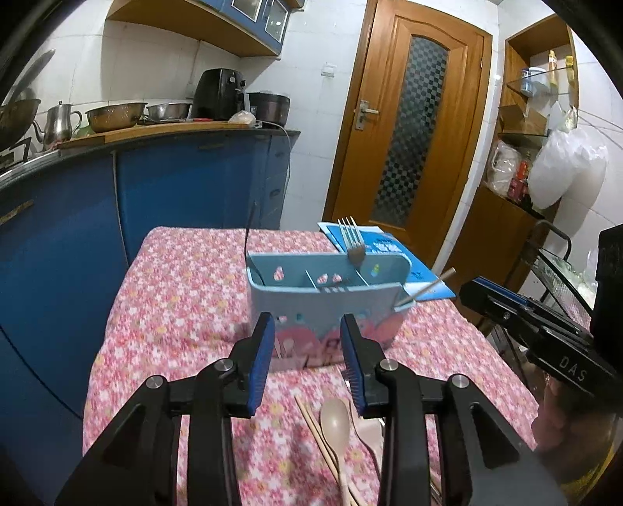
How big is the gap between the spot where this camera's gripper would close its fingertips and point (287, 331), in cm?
9.1

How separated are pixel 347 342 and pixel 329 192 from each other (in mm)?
1484

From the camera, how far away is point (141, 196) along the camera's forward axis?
0.456 meters

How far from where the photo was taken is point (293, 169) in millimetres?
1515

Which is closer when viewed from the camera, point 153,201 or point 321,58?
point 153,201

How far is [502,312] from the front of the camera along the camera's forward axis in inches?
4.42

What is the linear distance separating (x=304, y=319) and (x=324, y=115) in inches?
57.48

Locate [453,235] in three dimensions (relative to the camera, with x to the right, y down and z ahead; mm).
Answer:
(957, -166, 1402)

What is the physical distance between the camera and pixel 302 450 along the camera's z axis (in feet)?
0.541

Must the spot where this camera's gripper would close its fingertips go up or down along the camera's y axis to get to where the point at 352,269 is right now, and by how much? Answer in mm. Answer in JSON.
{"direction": "up", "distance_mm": 24}

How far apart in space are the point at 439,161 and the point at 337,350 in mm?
1443

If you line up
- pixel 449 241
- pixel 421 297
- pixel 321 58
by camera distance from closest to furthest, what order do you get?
1. pixel 421 297
2. pixel 321 58
3. pixel 449 241

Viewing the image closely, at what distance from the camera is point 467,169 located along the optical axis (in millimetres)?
1222

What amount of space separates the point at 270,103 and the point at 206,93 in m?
0.392

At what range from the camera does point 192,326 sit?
0.260m

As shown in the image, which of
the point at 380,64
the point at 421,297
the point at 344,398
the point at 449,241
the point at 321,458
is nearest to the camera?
the point at 321,458

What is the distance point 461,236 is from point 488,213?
0.937 feet

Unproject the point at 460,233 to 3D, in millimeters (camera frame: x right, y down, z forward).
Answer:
(953, -168, 1309)

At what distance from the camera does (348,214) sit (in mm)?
1477

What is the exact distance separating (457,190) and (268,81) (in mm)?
1427

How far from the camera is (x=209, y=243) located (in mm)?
431

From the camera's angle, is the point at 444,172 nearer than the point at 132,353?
No

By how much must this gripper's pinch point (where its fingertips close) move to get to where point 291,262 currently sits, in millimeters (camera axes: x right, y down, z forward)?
(-20, -32, 119)

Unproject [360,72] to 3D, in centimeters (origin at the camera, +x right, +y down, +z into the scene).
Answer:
(28.7, -108.6, 105.4)

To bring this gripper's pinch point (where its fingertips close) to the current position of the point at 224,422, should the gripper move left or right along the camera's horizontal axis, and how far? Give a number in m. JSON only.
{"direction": "left", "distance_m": 0.024}

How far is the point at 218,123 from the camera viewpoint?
0.639 m
